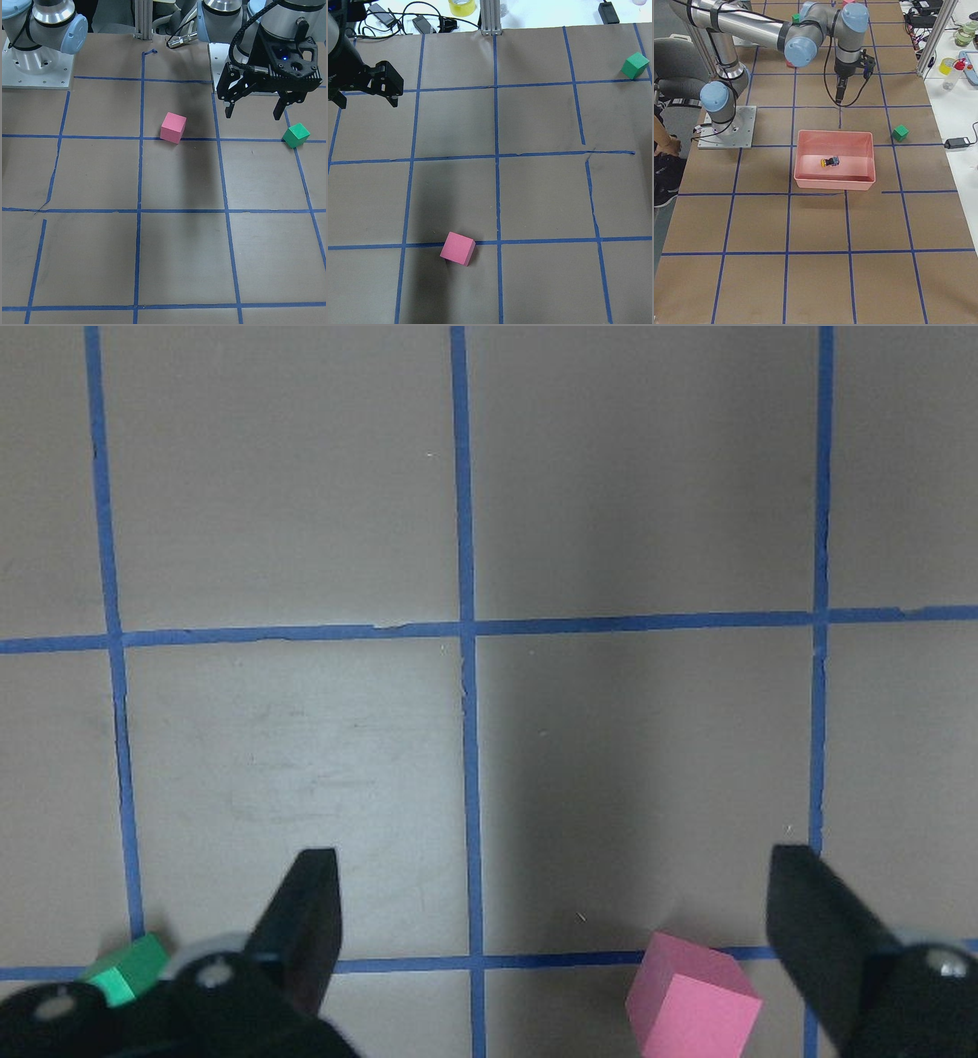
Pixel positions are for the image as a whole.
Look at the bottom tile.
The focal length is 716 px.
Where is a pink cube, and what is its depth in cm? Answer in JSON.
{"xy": [693, 1013], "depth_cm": 44.4}
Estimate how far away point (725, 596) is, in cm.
47.9
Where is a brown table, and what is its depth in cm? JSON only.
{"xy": [291, 478], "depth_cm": 46.8}
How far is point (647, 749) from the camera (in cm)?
48.9
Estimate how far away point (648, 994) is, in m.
0.469
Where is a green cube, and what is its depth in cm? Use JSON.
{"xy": [127, 980], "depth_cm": 45.2}
